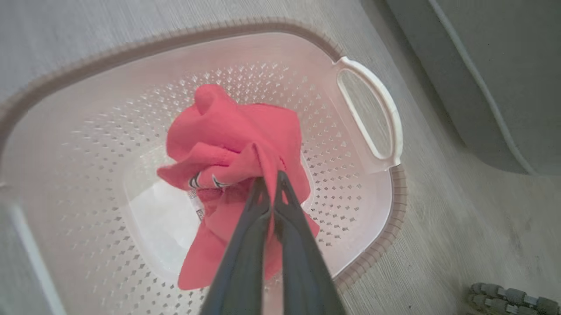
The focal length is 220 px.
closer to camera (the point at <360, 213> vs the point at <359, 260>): the point at <359, 260>
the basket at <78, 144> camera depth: 189 mm
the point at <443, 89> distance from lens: 370 mm
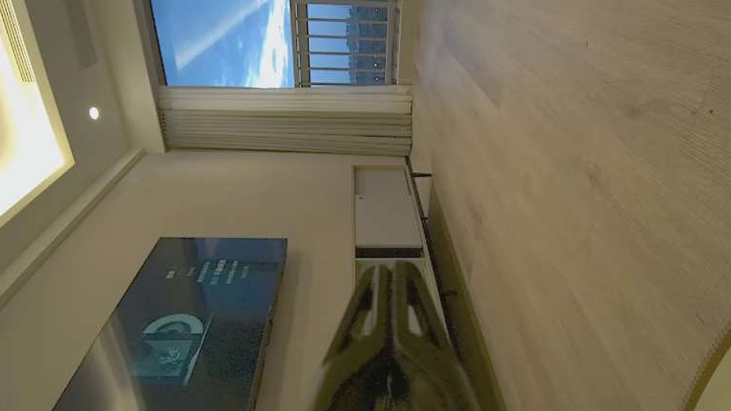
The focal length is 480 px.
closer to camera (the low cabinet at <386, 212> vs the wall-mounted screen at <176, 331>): the wall-mounted screen
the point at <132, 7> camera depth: 3506 mm
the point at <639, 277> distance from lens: 847 mm
